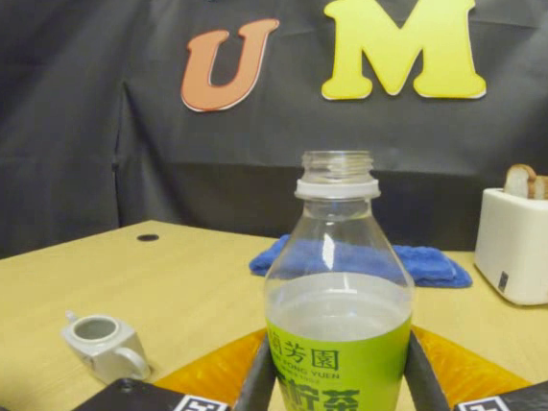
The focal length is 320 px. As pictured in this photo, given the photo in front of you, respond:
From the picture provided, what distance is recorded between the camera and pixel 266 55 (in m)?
0.743

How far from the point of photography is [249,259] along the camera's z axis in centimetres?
59.4

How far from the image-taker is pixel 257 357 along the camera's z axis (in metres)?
0.116

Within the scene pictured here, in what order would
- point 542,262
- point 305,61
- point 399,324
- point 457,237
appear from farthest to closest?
1. point 305,61
2. point 457,237
3. point 542,262
4. point 399,324

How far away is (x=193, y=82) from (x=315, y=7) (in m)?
0.447

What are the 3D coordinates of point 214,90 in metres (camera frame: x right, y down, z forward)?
(-0.189, -0.373, 0.839)

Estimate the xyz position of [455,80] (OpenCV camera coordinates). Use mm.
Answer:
(354, -292, 495)

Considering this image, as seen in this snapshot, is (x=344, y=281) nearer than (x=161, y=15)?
Yes

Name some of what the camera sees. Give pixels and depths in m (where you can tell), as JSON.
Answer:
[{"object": "uncapped bottle", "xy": [339, 340], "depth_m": 0.098}, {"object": "teapot", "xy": [104, 342]}, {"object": "tabletop", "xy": [188, 292], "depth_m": 0.440}]

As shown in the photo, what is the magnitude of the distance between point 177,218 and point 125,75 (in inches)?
27.51

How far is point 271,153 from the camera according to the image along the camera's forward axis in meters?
0.753

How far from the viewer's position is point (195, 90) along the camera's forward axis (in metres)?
0.878

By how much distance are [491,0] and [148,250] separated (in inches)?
39.64

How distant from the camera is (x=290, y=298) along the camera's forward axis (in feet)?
0.362

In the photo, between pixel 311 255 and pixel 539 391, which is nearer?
pixel 539 391

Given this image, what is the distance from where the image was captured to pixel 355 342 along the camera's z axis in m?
0.098

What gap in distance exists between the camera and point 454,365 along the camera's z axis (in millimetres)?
88

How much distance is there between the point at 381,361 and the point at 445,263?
17.18 inches
